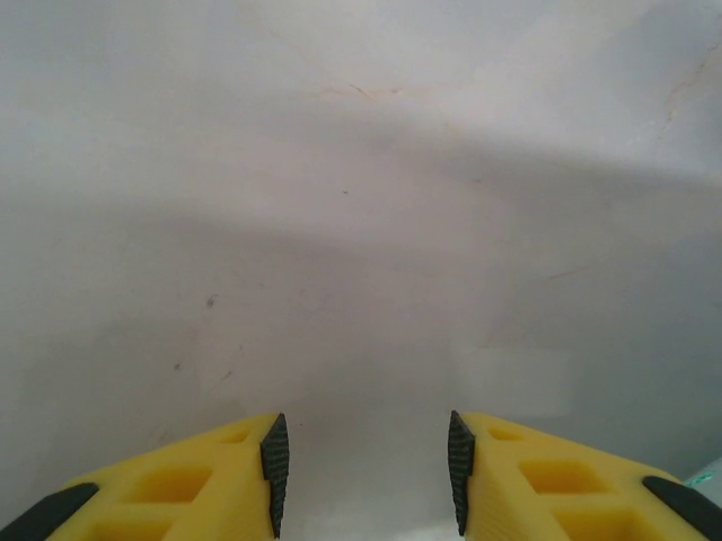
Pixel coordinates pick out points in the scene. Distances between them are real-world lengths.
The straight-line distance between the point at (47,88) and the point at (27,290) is 46 millimeters.
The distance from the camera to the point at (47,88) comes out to 99 millimeters.
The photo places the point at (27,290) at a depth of 90 millimeters.
